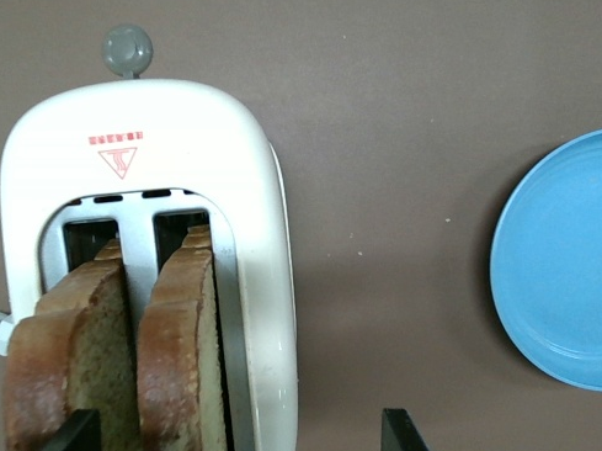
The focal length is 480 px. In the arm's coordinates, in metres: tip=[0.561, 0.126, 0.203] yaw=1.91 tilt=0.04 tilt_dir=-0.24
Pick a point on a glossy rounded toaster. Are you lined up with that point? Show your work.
Glossy rounded toaster: pixel (257, 184)
Going straight down, the gripper lands at: (251, 362)
Offset right in the picture ≈ 0.004 m
Offset up in the picture ≈ 0.080 m
Picture right, in the arm's axes = (cos(yaw), sin(yaw)) = (cos(1.91), sin(1.91)) = (-0.333, 0.943)
Picture up, in the arm's axes = (-sin(yaw), cos(yaw)) = (-0.943, -0.333)
Move = offset right * picture right + offset up * picture up = 0.004 * (-0.333, 0.943) + 0.080 * (-0.943, -0.333) = (-0.077, -0.023) m
New position = tip + move = (0.561, 0.126) + (-0.077, -0.023) = (0.484, 0.103) m
Length of the move = sqrt((-0.077)^2 + (-0.023)^2) = 0.080 m
Lined up (within 0.02 m)? 0.080 >= 0.02, so no
